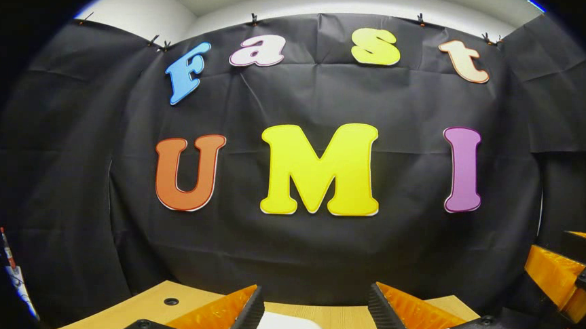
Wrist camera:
What's the depth to the wooden table near <356, 325> (centimetres)? A rough figure will do. Just the number.
40

Which sits closer to the camera, the spot at pixel <135, 192> or the spot at pixel <215, 288>, in this frame?
spot at pixel <215, 288>

Now find how far the spot at pixel <246, 156> is from the wooden table near <356, 325>. In centimetres, please. A rough figure will do. Just the number.
63

Out of the spot at pixel <299, 53> and the spot at pixel <266, 249>, which one is the farther away?
spot at pixel <299, 53>

Quick one: depth of the spot at pixel <246, 156> (centimetres)? A rough figure will do. Just the number.
65

distance camera the spot at pixel <243, 182>
In centimetres, please. A rough figure will do. Just the number.
63

